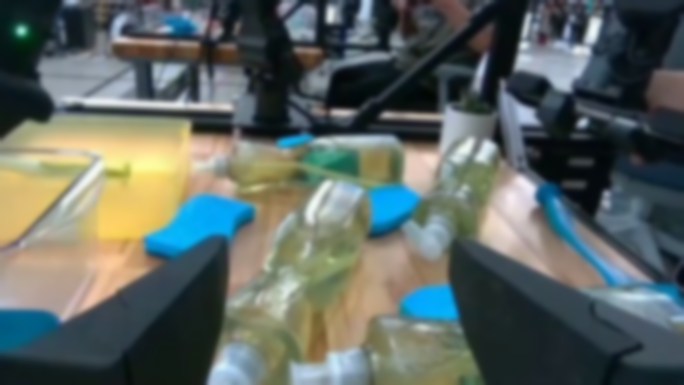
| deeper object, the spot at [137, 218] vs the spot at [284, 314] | The spot at [137, 218]. |
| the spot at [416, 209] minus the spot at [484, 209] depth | -10.4 centimetres. |
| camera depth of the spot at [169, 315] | 6.8 centimetres. |
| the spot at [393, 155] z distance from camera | 60.9 centimetres. |
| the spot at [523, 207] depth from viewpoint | 60.5 centimetres. |
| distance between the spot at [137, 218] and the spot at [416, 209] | 28.5 centimetres. |
